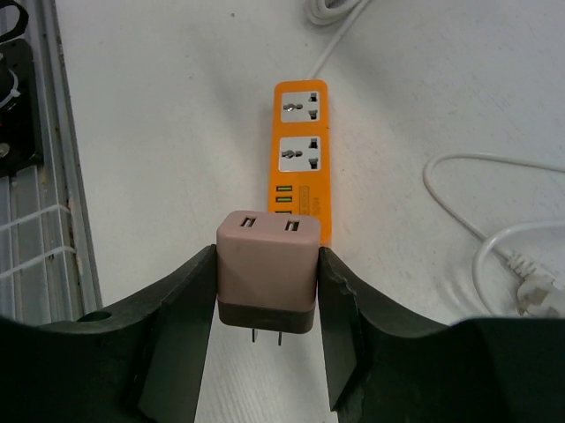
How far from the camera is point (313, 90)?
0.31 meters

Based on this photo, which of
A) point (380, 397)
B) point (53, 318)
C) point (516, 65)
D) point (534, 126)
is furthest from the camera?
point (516, 65)

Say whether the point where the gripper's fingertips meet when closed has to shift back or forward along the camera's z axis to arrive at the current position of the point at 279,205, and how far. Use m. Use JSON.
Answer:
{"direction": "forward", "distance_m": 0.118}

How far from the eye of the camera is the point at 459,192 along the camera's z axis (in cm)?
28.9

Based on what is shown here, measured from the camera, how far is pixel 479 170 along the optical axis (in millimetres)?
295

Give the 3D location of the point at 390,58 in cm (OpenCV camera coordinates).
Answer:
(11.3, -16.5, 35.8)

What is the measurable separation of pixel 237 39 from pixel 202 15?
0.07 metres

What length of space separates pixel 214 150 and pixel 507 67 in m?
0.30

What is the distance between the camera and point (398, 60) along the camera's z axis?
356 mm

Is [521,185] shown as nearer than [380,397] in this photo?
No

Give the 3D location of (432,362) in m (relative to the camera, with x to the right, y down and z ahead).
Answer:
(0.019, 0.018, 0.043)

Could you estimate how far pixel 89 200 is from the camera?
32.7cm

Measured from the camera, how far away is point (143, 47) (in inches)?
16.05

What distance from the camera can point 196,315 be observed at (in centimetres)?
10.8

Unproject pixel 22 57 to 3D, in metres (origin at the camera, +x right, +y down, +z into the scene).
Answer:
(-0.312, -0.191, 0.410)

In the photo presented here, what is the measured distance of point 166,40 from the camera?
40.8cm

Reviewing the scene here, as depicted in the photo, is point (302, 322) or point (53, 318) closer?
point (302, 322)

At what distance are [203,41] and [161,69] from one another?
0.06m

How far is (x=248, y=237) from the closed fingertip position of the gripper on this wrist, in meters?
0.02

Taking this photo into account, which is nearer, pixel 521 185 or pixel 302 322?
pixel 302 322

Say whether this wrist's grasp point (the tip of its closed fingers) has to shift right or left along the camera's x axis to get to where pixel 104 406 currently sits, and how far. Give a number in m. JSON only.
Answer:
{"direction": "left", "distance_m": 0.025}

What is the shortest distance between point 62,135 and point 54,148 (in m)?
0.02

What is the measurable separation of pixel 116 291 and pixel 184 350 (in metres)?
0.22

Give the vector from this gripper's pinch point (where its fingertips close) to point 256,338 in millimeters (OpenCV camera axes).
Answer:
(-13, 75, 109)

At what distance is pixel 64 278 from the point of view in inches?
11.75

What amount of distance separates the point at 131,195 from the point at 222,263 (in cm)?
22.7

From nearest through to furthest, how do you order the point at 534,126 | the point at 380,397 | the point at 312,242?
the point at 380,397 < the point at 312,242 < the point at 534,126
